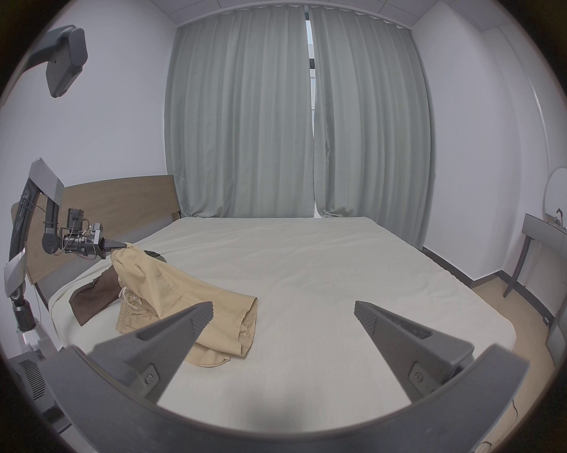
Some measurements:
At what distance from the camera does the point at <192, 172> appear, in cm?
137.2cm.
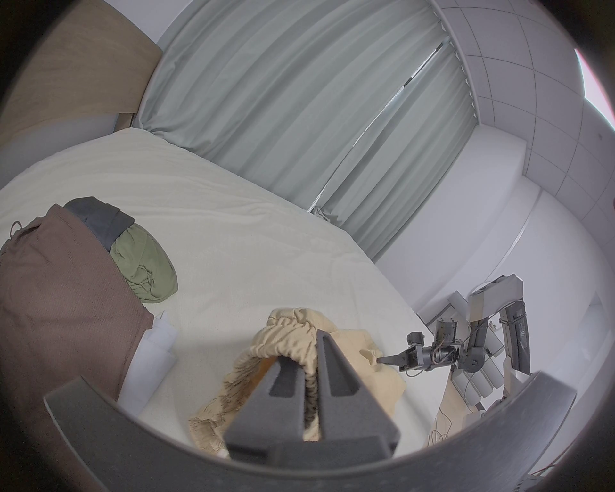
At what distance from the camera does the point at <330, 117> appear, in cm?
97.4cm.
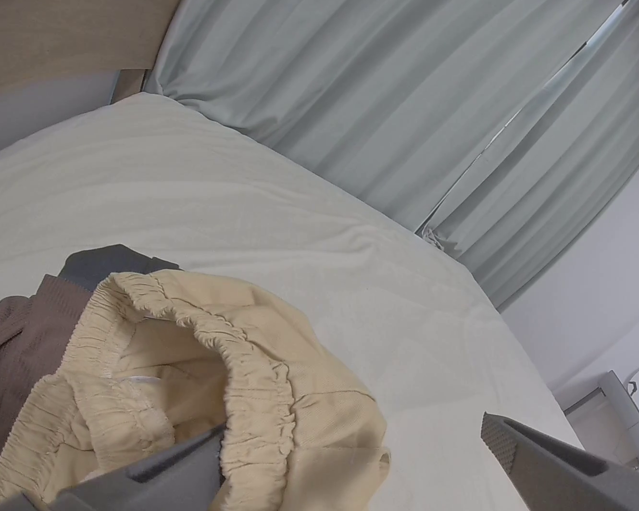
At what distance from the camera does the point at <508, 117> appear, in cm?
95.4cm.
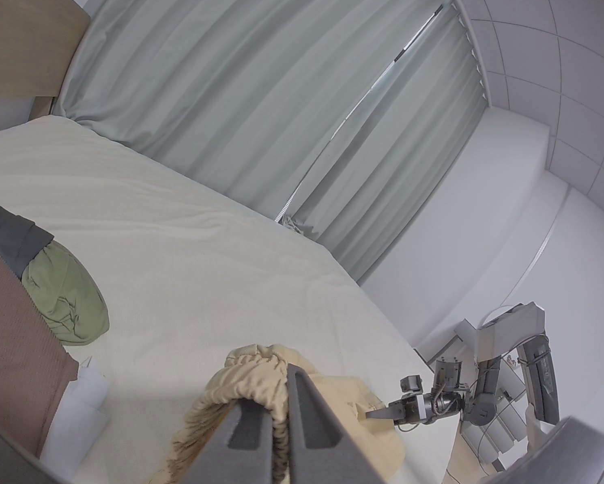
At what distance from the camera does the point at <468, 281> appear, in cm?
182.1cm.
